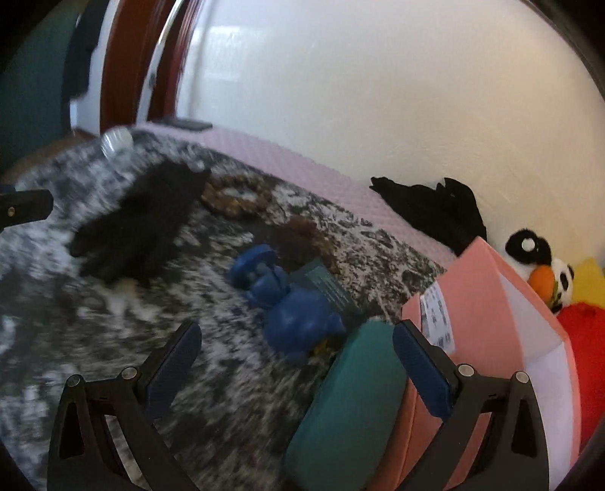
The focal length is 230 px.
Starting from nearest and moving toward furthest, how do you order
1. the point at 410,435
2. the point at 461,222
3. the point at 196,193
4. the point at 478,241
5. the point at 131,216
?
1. the point at 410,435
2. the point at 478,241
3. the point at 131,216
4. the point at 196,193
5. the point at 461,222

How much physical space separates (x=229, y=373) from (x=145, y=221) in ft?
0.59

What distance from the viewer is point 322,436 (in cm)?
11.3

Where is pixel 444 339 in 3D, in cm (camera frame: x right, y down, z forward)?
(12.6, 7.2, 16.2)

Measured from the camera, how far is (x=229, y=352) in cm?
16.5

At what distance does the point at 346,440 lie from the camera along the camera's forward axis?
114 mm

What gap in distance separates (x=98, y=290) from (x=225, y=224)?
16.1cm

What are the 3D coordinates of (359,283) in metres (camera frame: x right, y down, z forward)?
(0.072, 0.033, 0.263)

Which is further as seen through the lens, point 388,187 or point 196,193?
point 388,187

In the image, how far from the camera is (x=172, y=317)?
16.7 cm

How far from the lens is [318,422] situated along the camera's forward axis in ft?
0.39

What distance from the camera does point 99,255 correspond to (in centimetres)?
16.7

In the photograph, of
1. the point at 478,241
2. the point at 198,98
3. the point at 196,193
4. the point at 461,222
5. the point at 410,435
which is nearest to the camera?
the point at 410,435

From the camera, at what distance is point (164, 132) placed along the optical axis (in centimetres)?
41.2

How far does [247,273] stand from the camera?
0.642 ft

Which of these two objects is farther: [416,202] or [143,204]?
[416,202]

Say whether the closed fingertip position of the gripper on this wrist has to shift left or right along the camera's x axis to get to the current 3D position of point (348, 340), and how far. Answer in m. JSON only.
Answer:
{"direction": "right", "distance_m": 0.043}

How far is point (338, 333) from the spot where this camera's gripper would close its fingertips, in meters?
0.06

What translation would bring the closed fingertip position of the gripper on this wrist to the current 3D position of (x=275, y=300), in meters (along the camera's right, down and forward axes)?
(-0.019, 0.001, 0.060)

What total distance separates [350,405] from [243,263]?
137mm

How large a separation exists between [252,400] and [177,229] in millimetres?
189

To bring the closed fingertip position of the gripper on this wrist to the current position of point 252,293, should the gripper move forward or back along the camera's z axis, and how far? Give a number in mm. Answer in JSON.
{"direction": "forward", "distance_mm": 64}

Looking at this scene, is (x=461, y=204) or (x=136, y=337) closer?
(x=136, y=337)

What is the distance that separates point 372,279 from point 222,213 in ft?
0.66

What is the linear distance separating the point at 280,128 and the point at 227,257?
20.19 inches

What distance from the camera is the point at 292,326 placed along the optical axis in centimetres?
16.9

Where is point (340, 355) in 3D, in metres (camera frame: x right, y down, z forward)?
(0.036, 0.083, 0.178)
